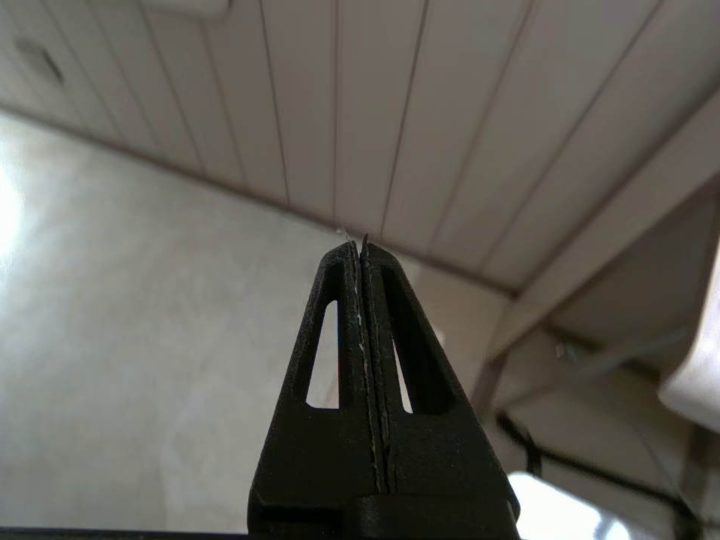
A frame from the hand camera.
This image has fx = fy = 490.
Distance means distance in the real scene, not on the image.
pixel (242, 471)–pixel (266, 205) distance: 25.0 in
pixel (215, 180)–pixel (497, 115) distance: 30.0 in
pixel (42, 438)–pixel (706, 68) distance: 51.0 in
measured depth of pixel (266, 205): 49.0 in
